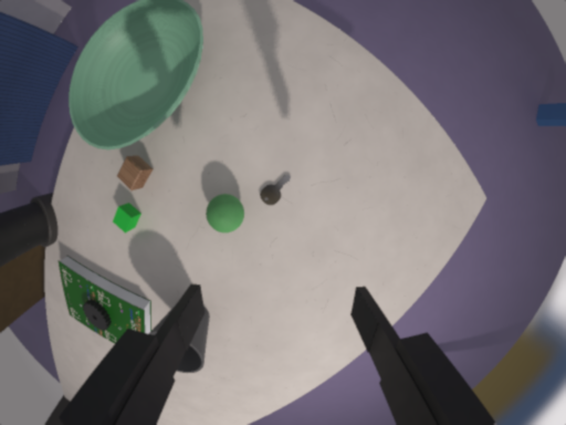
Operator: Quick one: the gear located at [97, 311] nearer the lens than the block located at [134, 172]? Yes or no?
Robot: no
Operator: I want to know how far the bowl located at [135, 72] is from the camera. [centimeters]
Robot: approx. 18.8 centimeters
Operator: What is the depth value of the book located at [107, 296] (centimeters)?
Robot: approx. 23.3 centimeters
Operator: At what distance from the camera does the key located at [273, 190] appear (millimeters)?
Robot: approx. 232 millimeters
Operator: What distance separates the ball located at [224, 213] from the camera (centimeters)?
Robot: approx. 19.9 centimeters
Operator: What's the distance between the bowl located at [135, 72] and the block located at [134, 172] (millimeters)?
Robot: approx. 131 millimeters
